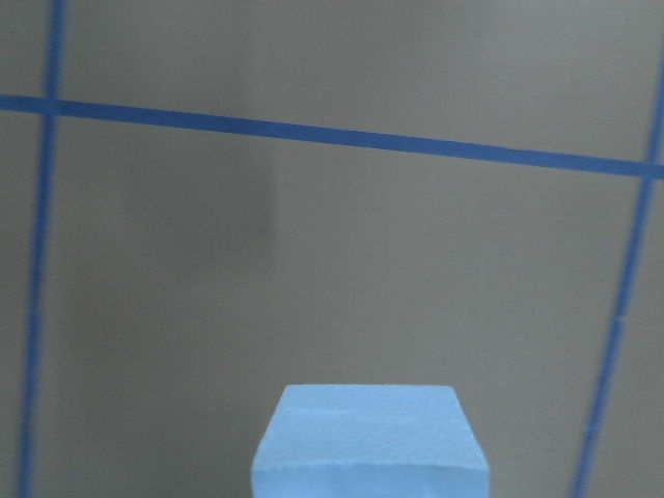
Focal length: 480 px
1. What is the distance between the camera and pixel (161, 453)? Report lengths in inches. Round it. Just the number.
14
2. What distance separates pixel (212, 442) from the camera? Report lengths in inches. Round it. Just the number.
14
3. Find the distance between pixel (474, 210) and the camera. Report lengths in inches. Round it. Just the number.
13
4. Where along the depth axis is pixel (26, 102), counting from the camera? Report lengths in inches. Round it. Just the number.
12
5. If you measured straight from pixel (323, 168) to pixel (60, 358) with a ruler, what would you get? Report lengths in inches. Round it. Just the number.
9
